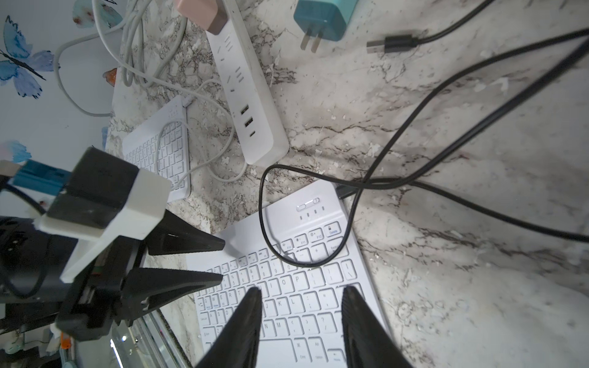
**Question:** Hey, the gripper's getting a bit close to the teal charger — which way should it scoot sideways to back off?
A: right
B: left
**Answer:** B

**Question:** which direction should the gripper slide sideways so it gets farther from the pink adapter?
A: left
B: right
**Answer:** B

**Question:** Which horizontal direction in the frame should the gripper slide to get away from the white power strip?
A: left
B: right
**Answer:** B

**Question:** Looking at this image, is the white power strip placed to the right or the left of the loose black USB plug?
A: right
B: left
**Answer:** B

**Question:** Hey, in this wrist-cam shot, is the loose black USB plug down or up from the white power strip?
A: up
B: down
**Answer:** A

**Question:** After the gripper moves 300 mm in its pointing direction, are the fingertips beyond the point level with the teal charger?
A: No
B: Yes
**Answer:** B

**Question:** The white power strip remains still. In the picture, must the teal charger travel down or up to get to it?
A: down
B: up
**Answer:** A

